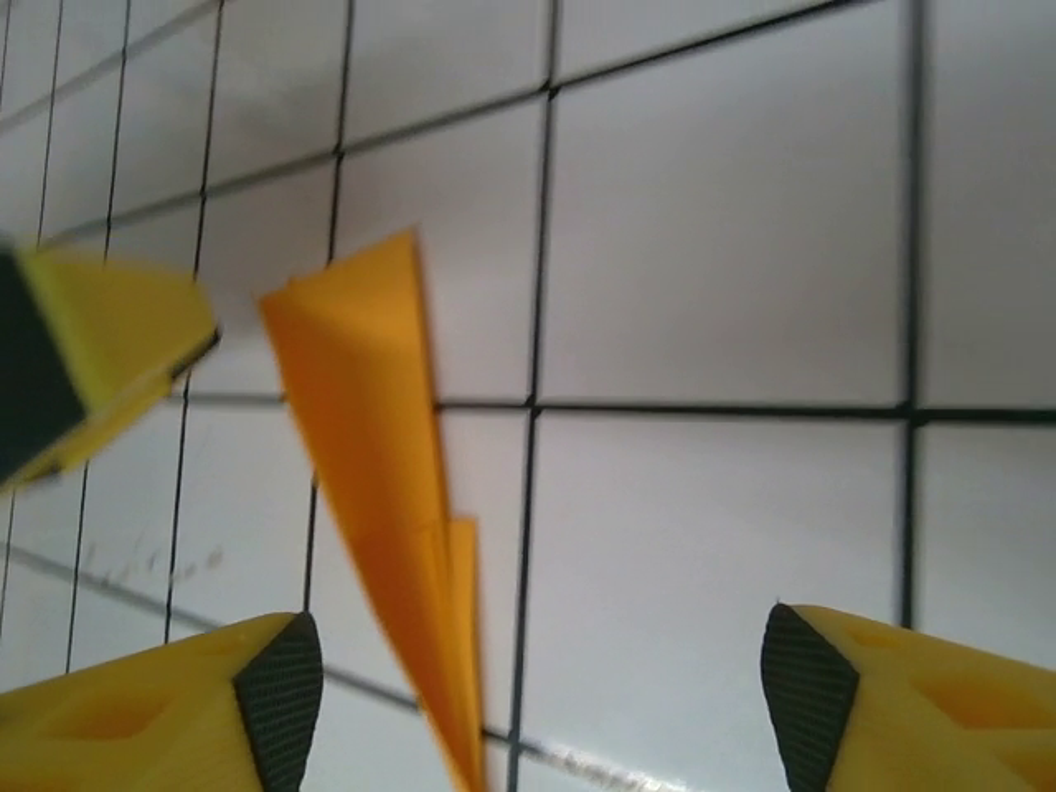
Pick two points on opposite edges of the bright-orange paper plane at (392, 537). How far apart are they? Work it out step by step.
Actual span ≈ 16.9 cm
Edges: (335, 262), (432, 728)
Span in pixels = √((432 - 335)² + (728 - 262)²) = 476 px
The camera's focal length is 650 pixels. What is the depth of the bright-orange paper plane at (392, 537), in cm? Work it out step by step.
Depth = focal length · actual span / span in pixels = 650 · 16.9 / 476 = 23.1 cm
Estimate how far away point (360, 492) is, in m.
0.232
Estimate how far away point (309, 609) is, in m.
0.248
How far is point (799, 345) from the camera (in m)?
0.157
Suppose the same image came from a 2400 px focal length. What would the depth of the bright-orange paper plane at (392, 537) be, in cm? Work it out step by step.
Depth = focal length · actual span / span in pixels = 2400 · 16.9 / 476 = 85.2 cm
